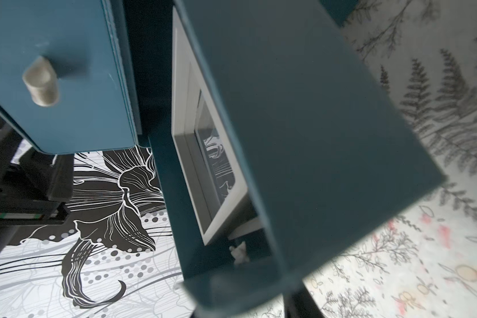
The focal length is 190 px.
State the gripper-frame displacement from the fingertips to the drawer at (64, 31).
A) left by 10.2 cm, down by 10.4 cm and forward by 5.8 cm
B) right by 10.2 cm, down by 10.4 cm and forward by 5.8 cm
C) right by 10.2 cm, up by 10.4 cm and forward by 5.8 cm
D) left by 10.2 cm, up by 10.4 cm and forward by 5.8 cm
Answer: D
